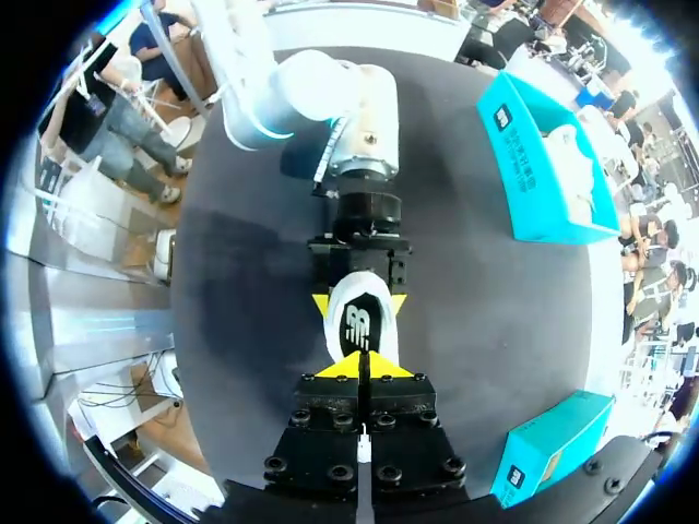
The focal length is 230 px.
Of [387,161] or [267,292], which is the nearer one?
[387,161]

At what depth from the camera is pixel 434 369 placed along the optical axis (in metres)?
0.334

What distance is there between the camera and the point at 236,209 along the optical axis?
335 millimetres

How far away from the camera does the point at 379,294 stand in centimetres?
23.0

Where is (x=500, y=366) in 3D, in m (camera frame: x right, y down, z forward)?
(0.252, 0.182, 0.346)

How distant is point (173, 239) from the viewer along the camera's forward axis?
69.4cm

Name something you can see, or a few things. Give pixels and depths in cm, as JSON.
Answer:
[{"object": "insole", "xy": [358, 325], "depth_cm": 28.8}]

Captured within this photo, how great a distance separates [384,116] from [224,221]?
300 mm

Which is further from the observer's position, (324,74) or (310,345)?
(310,345)

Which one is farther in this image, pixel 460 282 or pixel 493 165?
pixel 493 165

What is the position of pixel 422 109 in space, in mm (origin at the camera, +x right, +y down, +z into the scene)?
(124, -347, 403)

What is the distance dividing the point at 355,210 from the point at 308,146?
233mm

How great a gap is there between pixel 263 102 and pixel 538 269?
1.820 feet

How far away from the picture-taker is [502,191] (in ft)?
1.291

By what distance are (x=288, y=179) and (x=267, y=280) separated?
170 mm

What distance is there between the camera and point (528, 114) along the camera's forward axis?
27.2 cm

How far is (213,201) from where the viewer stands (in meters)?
0.332

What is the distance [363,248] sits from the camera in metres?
0.294
